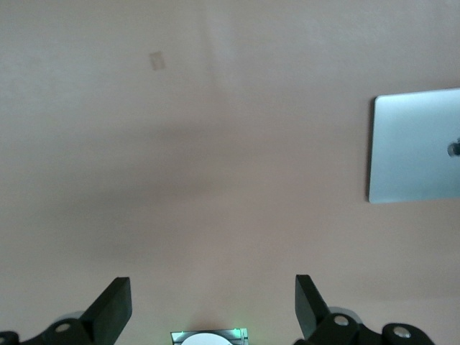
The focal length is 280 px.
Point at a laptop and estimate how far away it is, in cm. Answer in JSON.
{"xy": [415, 138], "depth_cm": 51.4}
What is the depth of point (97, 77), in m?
0.504
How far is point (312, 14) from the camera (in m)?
0.457
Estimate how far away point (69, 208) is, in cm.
59.5
